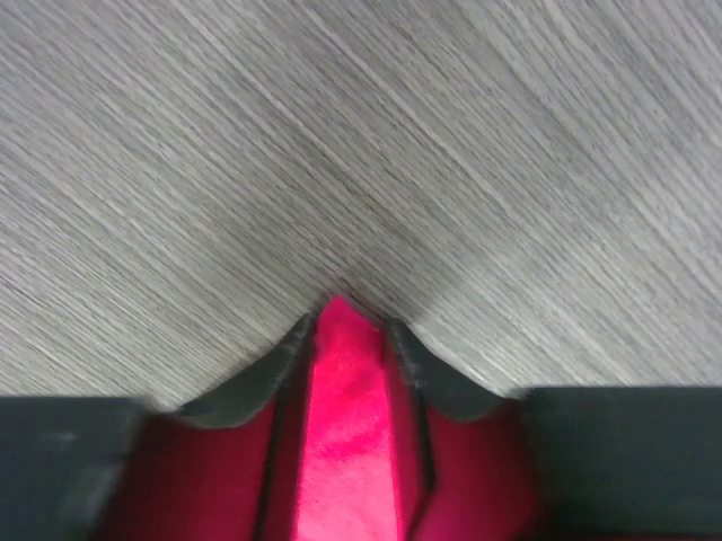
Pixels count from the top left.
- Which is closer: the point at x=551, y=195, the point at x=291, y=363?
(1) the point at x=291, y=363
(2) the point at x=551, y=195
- (1) the point at x=291, y=363
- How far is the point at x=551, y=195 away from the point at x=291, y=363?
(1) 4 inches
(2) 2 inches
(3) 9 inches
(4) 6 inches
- (1) 4 inches
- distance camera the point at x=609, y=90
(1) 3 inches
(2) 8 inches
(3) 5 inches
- (3) 5 inches
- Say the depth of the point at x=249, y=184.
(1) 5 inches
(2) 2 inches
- (1) 5 inches
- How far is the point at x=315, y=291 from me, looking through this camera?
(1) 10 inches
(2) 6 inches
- (2) 6 inches
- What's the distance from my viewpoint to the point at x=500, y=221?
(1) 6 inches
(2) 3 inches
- (1) 6 inches
